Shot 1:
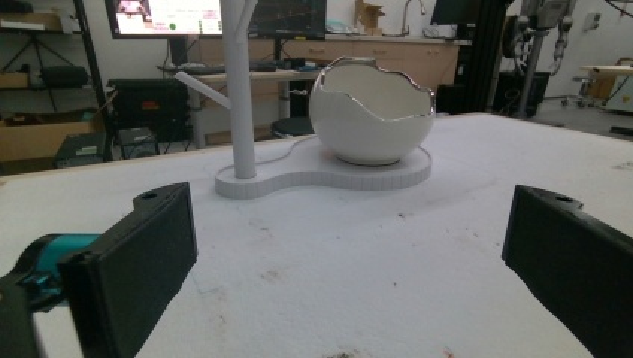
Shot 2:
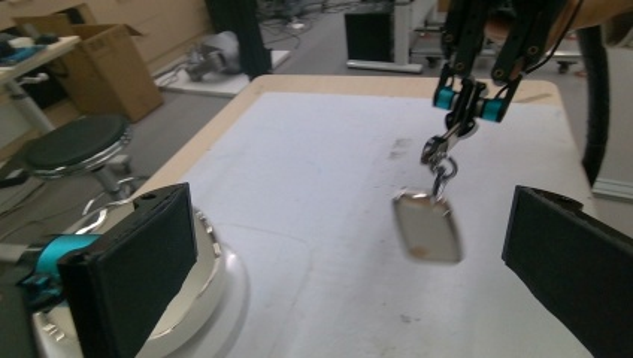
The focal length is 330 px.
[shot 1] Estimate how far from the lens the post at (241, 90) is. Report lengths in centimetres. 28.3 centimetres
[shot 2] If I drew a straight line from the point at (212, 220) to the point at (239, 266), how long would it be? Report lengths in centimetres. 9.6 centimetres
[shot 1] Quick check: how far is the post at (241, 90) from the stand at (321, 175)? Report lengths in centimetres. 11.3 centimetres
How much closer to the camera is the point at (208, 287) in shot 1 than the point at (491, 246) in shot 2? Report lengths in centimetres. 12.5 centimetres
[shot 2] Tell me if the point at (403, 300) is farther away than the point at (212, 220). no
